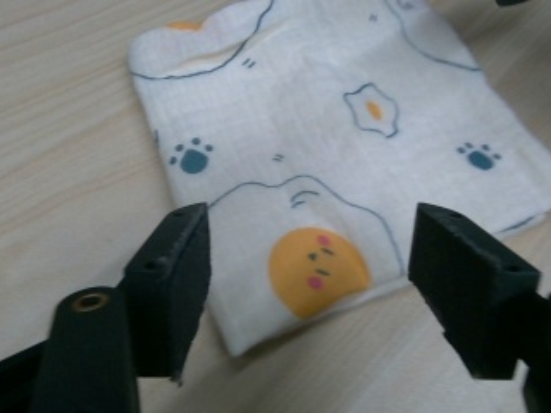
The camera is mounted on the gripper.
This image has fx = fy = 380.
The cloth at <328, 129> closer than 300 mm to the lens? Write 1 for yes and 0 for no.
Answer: 1
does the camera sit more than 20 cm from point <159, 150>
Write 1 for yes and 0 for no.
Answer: 0
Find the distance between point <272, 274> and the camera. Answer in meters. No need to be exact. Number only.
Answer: 0.13
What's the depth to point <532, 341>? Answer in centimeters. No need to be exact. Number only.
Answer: 7
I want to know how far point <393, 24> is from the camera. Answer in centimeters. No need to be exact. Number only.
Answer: 19
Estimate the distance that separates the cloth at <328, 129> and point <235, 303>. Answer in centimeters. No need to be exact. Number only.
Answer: 8
